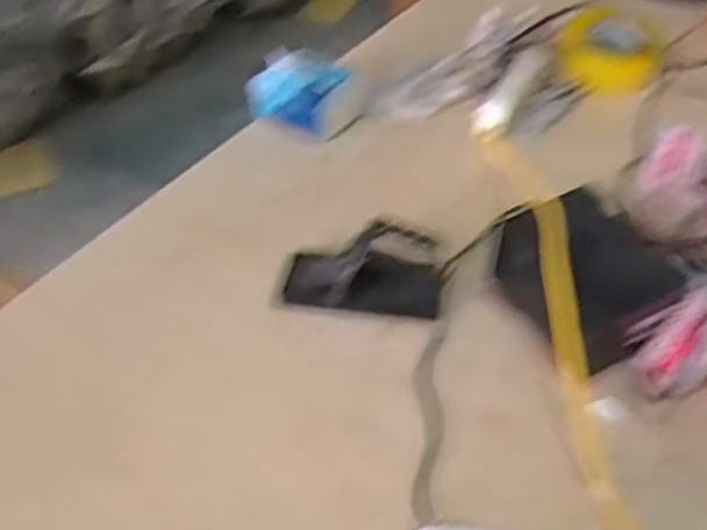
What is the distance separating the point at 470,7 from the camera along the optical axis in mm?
1154

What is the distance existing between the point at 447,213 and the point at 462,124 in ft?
0.570

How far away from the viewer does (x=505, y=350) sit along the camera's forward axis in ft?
2.103

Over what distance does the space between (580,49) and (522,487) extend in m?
0.624

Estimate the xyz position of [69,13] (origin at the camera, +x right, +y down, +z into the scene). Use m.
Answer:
(-0.870, -0.771, 2.167)

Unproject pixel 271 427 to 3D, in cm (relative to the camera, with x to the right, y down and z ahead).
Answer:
(-7.5, 14.9, 64.9)

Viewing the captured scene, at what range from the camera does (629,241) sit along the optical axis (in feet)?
2.140

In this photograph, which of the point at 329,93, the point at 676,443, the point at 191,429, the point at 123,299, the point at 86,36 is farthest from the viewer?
the point at 86,36

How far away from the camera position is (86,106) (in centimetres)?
221.1

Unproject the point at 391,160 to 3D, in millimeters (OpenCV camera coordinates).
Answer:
(47, -129, 877)

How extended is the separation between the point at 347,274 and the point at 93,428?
0.269 metres

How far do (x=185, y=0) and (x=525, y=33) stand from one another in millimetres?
1759

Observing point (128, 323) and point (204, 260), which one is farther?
point (204, 260)

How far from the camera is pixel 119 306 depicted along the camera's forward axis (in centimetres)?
71.0

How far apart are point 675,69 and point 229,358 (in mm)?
679

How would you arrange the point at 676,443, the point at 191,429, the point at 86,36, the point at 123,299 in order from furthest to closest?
the point at 86,36
the point at 123,299
the point at 191,429
the point at 676,443

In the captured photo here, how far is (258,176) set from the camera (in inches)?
33.95

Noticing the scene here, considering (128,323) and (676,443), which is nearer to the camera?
(676,443)

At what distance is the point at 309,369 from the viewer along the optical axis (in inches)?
26.54

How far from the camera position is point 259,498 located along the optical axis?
1.948ft

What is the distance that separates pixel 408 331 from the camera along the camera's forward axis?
2.219 feet

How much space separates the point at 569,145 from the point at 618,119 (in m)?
0.079
